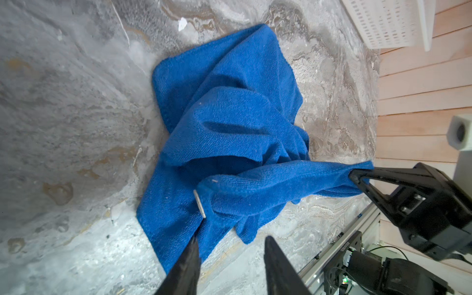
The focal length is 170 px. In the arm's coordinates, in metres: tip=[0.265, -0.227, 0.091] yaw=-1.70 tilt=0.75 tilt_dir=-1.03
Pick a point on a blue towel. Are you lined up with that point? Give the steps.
Blue towel: pixel (230, 115)
Where the gripper would land if lowered vertically: (187, 212)
Error right in the image ≈ 0.028 m
Error up in the image ≈ 0.077 m
Image right, in the arm's axes = (cos(yaw), sin(yaw)) = (cos(-1.70), sin(-1.70)) = (-0.129, -0.992)
Image up, in the arm's axes = (-sin(yaw), cos(yaw)) = (0.992, -0.129)
Move = error right * image right + error up * image up = 0.028 * (-0.129, -0.992) + 0.077 * (0.992, -0.129) = (0.073, -0.038) m
Target = tip + move = (0.265, -0.227) + (0.073, -0.038) = (0.338, -0.265) m
Length of the move = sqrt(0.073^2 + (-0.038)^2) = 0.082 m
Lined up (within 0.02 m)? 0.082 >= 0.02, so no
